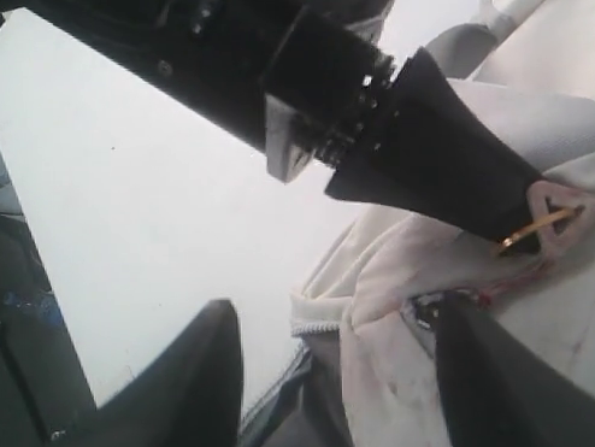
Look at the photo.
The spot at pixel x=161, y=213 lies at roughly 48.0 cm from the camera.
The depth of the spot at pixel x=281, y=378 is 35.0 cm.
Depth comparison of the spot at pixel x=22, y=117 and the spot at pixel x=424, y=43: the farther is the spot at pixel x=22, y=117.
